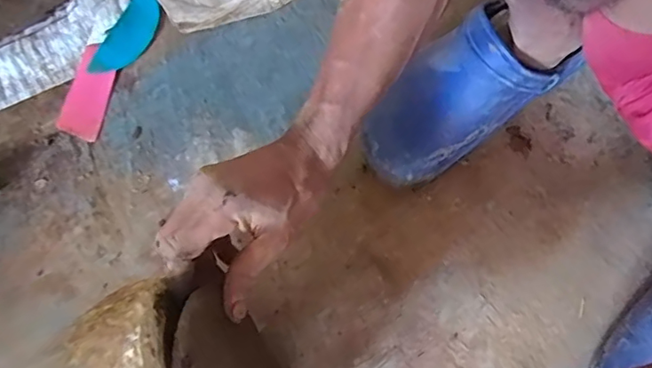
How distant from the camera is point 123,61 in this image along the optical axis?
573mm

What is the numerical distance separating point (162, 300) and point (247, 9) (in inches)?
13.96

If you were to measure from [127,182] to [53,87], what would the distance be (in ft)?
0.477

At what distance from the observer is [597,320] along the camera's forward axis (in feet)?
1.461

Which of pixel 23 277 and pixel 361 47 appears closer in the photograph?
pixel 361 47

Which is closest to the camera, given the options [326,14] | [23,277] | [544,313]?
[544,313]

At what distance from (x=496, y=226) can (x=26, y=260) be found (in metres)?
0.441

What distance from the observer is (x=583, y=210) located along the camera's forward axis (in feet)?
1.573

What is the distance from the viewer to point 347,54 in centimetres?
37.2

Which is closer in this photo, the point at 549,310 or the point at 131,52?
the point at 549,310

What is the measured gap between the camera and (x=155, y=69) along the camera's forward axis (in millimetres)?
565

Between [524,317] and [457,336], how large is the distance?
0.200ft

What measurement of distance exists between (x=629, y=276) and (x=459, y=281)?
150mm

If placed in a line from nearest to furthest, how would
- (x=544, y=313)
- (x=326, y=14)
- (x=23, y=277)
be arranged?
(x=544, y=313)
(x=23, y=277)
(x=326, y=14)

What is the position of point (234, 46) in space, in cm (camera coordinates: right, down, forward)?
(-10.0, -15.0, 56.9)

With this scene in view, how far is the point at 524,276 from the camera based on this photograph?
0.464 meters

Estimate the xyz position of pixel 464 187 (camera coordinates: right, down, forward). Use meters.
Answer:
(0.133, 0.003, 0.496)

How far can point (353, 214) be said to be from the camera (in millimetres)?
497

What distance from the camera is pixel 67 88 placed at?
1.883ft

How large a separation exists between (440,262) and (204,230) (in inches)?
8.96

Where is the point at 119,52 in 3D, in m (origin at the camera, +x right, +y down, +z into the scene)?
(-0.221, -0.143, 0.571)

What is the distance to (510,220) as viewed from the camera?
484 mm
